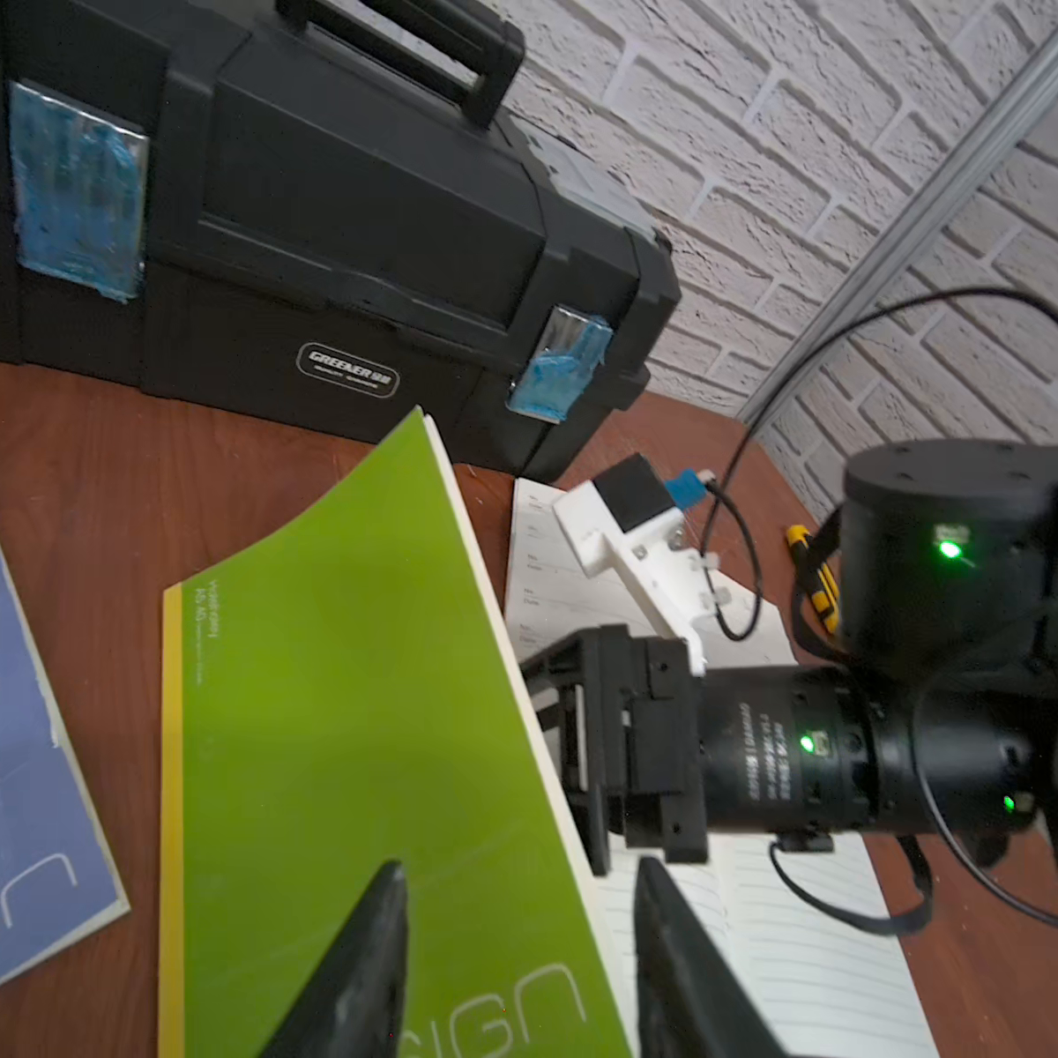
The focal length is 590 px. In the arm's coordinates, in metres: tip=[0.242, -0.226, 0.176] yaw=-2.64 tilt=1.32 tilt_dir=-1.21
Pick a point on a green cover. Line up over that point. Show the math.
Green cover: pixel (350, 685)
Going straight down, the gripper lands at: (282, 1055)
Error right in the picture ~ -0.021 m, ignoring height (the point only appears right of the landing spot because of the viewpoint)
Error up in the picture ~ 0.073 m
Picture right, in the arm's axes = (cos(yaw), sin(yaw)) = (cos(-2.64), sin(-2.64)) = (-0.877, -0.481)
Picture up, in the arm's axes = (-sin(yaw), cos(yaw)) = (0.481, -0.877)
Move = error right * picture right + error up * picture up = -0.021 * (-0.877, -0.481) + 0.073 * (0.481, -0.877) = (0.054, -0.054) m
New position = tip + move = (0.242, -0.226) + (0.054, -0.054) = (0.296, -0.280) m
Length of the move = sqrt(0.054**2 + (-0.054)**2) = 0.076 m
Lined up already (within 0.02 m)? 0.076 >= 0.02, so no
